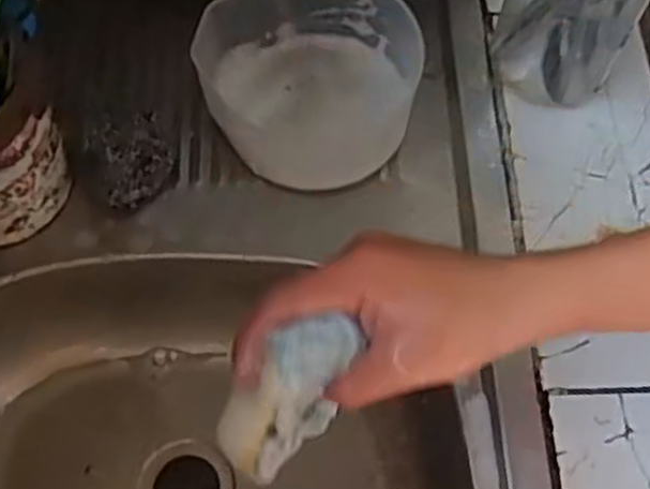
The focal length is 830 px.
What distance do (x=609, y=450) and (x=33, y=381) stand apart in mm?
410

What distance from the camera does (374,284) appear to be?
361 mm

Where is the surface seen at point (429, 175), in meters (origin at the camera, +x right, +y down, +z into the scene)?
(0.076, -0.050, 0.600)

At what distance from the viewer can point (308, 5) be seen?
0.616 metres

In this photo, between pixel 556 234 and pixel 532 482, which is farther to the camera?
pixel 556 234

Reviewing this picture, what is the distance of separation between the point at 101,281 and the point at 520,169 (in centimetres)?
30.3

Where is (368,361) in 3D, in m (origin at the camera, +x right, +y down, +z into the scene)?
(0.020, 0.052, 0.369)

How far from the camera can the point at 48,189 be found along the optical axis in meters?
0.546

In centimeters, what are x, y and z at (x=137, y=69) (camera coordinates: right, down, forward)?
(-14.7, -13.8, 65.9)

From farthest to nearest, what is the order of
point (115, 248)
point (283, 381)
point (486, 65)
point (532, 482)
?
point (486, 65) → point (115, 248) → point (532, 482) → point (283, 381)

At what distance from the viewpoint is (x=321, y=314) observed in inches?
14.22

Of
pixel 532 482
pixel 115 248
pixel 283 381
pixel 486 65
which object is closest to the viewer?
pixel 283 381

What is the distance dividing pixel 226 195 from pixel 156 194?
0.158 ft

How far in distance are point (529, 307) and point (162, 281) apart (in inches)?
11.73

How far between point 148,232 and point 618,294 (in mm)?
321

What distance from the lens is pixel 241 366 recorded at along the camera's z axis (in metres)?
0.362

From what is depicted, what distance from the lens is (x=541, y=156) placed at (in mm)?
592

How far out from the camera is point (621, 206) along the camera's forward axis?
0.576m

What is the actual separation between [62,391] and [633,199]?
440mm

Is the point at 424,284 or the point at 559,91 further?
the point at 559,91

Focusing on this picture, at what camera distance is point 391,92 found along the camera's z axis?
604mm

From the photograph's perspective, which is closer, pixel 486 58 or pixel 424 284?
pixel 424 284

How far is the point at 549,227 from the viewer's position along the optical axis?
1.860 feet
